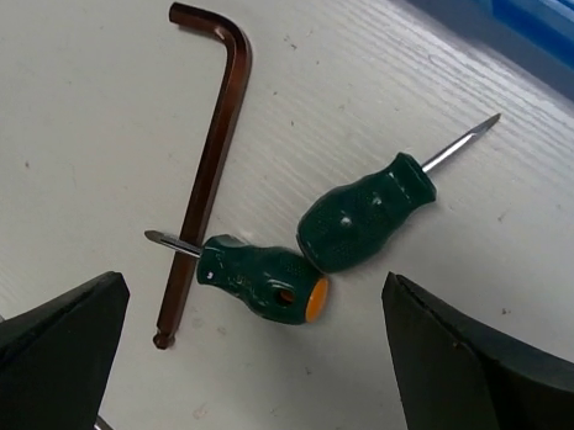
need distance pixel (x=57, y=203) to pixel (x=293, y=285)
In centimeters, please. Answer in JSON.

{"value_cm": 16.4}

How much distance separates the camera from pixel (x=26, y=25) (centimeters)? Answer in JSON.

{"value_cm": 27.7}

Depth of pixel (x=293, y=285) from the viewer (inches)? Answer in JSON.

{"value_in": 8.2}

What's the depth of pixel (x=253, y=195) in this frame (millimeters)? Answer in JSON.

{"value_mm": 243}

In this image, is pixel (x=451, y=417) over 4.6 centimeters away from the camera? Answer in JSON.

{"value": true}

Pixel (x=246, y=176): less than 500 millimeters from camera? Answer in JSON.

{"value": true}

